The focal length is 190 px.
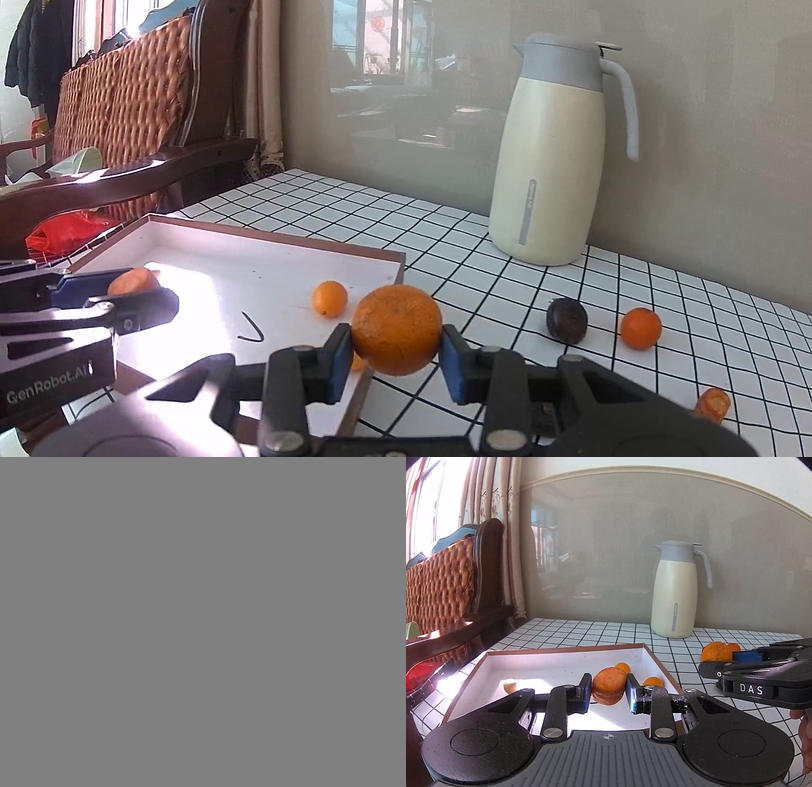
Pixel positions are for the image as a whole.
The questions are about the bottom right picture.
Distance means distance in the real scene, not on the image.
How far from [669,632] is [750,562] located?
0.423 metres

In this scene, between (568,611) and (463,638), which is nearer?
(463,638)

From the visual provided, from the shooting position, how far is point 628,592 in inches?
24.73

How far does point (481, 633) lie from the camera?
0.507m

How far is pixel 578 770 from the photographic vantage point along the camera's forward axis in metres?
0.043

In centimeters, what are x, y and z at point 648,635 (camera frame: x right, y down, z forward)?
(11.1, 0.7, 54.1)

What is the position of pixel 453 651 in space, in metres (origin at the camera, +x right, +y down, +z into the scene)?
(-0.562, 0.069, 0.514)

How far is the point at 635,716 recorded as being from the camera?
0.831 feet

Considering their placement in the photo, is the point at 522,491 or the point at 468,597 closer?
the point at 468,597

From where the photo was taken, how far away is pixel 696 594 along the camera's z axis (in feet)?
1.605

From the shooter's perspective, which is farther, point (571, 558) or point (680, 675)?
point (571, 558)

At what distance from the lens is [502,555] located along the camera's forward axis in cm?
58.6

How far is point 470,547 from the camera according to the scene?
0.481 meters

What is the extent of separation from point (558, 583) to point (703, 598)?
51.7 cm

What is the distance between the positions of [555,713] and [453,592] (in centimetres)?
70.6

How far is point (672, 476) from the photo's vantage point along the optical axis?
0.453 meters

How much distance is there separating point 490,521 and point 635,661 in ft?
2.140

